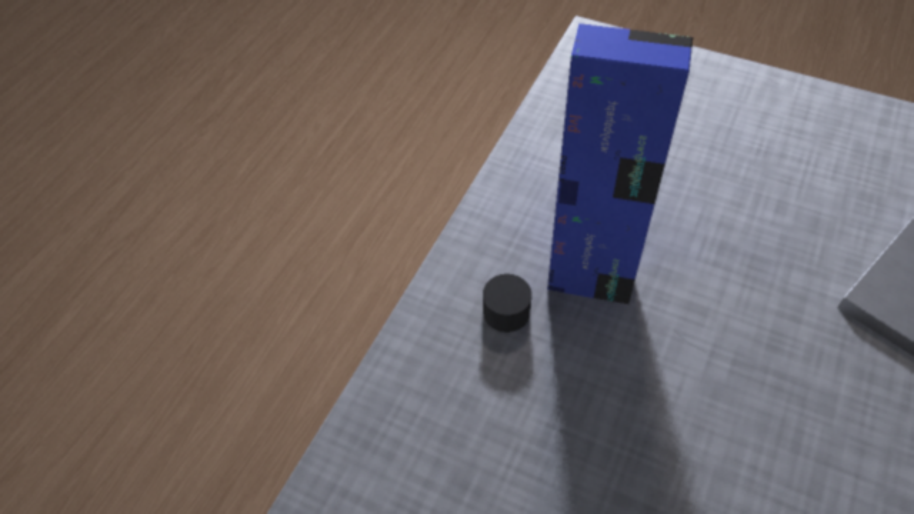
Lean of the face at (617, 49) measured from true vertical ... 90°
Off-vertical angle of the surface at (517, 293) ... 90°
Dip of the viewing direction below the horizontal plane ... 54°
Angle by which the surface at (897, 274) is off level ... 0°
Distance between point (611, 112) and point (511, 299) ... 14 cm
